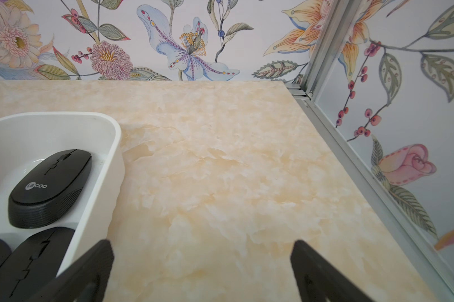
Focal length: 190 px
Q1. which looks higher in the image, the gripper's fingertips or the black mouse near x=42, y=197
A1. the black mouse near x=42, y=197

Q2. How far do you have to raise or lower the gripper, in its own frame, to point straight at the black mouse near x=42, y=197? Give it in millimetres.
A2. 38 millimetres down

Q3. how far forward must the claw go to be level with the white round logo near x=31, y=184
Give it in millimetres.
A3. 93 millimetres

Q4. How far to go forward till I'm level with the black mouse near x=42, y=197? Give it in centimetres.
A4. 8.2 centimetres

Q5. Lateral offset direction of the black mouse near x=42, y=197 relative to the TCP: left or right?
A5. left

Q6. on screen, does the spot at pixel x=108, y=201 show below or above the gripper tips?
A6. above

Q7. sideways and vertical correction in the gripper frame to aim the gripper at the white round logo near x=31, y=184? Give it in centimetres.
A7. 17.8 centimetres left, 3.2 centimetres down

